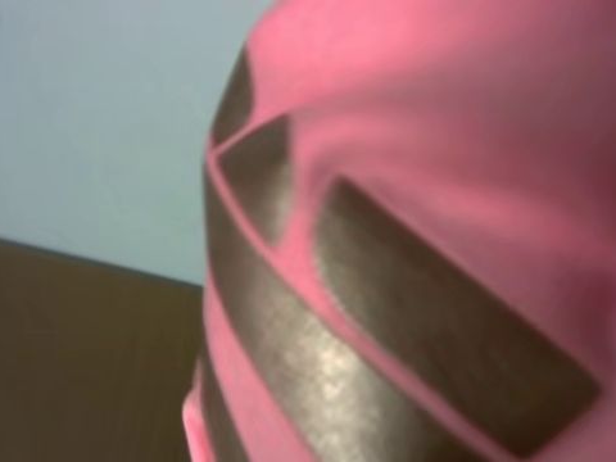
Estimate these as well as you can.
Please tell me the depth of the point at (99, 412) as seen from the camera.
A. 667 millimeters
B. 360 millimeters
B. 360 millimeters
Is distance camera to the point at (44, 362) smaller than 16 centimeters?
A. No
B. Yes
A. No
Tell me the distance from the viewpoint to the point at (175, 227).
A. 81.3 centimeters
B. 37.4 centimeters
B. 37.4 centimeters
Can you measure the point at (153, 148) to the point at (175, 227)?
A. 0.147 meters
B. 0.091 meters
B. 0.091 meters
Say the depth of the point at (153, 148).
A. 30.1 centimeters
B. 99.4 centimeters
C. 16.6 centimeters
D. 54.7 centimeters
A. 30.1 centimeters
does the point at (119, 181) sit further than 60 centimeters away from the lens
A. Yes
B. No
B. No
